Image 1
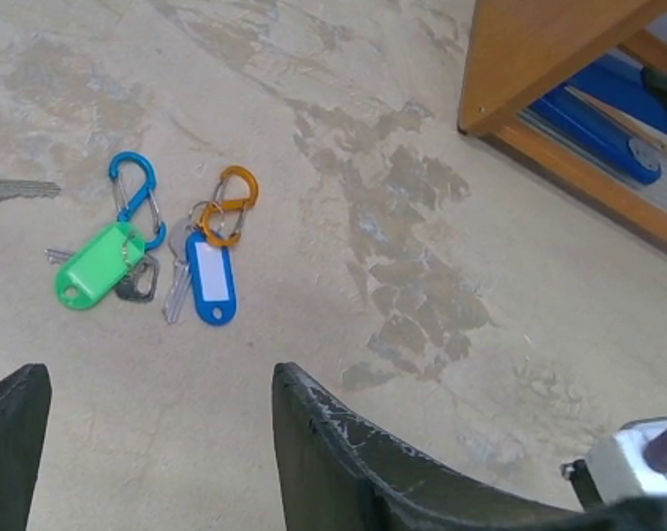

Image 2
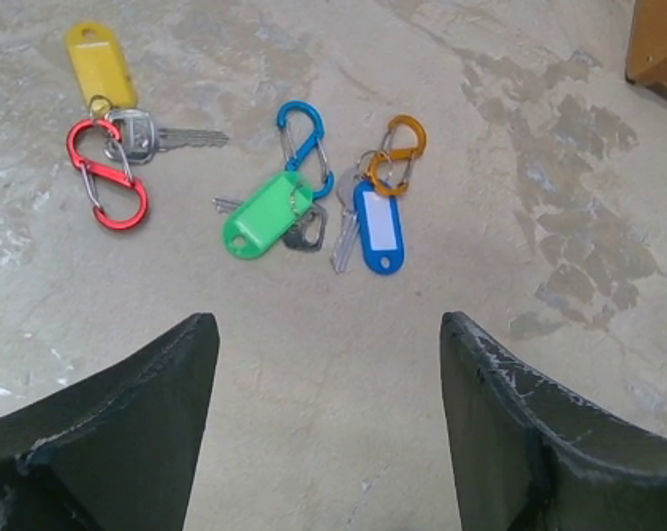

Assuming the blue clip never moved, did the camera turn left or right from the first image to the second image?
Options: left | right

left

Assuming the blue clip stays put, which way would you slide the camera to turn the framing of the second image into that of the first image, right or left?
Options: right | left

right

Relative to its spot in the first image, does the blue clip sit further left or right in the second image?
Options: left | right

right

